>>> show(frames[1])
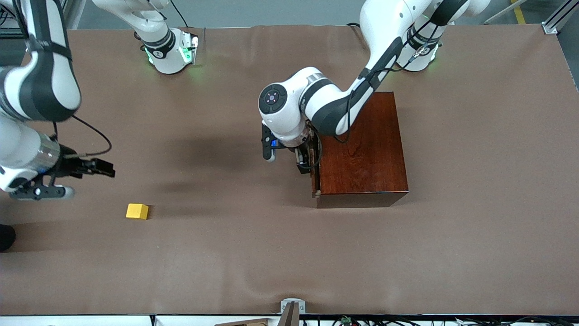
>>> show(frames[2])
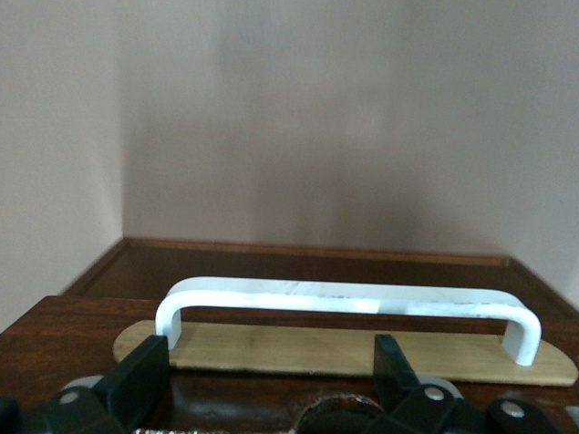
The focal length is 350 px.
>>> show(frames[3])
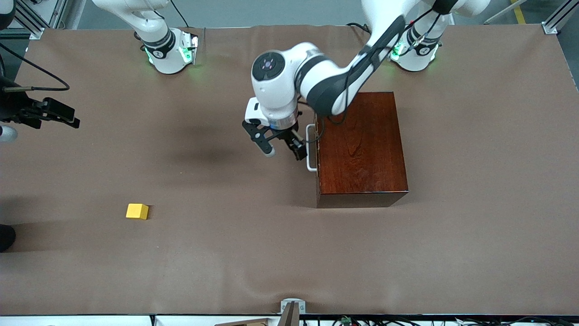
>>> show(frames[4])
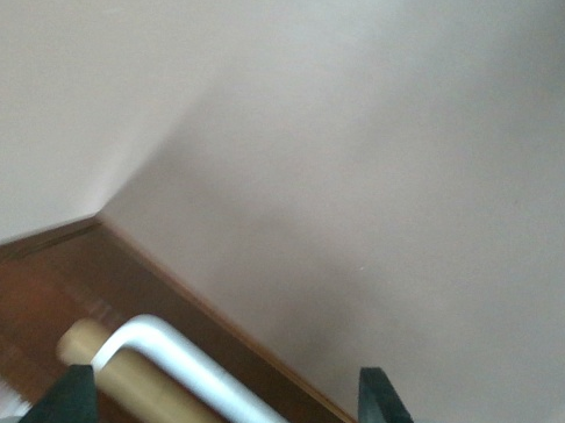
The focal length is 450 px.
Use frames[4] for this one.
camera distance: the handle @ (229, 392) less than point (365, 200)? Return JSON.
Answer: {"answer": true}
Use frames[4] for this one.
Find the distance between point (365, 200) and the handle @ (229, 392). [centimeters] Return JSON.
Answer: {"answer_cm": 19.5}
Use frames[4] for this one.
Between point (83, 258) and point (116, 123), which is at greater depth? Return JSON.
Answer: {"answer": "point (116, 123)"}
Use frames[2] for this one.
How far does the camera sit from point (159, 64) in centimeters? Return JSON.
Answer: {"answer_cm": 25.9}
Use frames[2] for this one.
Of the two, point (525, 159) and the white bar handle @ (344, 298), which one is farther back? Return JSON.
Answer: {"answer": "point (525, 159)"}
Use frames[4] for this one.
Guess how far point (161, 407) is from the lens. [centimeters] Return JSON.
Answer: {"answer_cm": 22.9}
